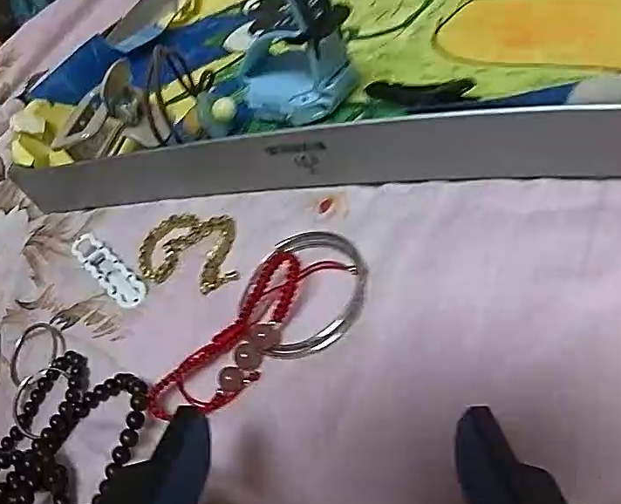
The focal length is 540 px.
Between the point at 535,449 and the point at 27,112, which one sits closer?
the point at 535,449

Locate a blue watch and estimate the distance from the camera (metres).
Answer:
(298, 42), 0.203 metres

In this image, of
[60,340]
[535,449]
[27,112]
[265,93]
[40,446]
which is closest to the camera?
[535,449]

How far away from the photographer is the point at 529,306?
14.3 cm

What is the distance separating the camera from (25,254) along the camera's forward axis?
24.7 centimetres

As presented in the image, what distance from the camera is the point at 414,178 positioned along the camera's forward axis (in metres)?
0.189

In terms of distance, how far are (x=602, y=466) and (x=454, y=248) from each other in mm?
82

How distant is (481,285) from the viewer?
15.3 centimetres

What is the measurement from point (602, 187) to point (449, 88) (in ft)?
0.259

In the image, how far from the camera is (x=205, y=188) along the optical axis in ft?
0.735

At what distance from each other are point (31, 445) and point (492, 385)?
15.9 centimetres

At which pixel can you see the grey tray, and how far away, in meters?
(368, 151), 0.182 meters

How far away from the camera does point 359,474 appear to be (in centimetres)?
12.8

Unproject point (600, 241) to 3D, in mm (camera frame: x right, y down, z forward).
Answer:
(89, -4, 147)

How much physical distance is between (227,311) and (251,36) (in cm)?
20.7

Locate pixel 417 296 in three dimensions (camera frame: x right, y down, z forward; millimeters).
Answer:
(32, 13, 158)

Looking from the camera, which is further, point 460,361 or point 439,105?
point 439,105

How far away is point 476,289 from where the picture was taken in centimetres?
15.3

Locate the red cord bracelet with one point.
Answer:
[237, 338]

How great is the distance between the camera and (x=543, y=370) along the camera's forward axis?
0.423 ft
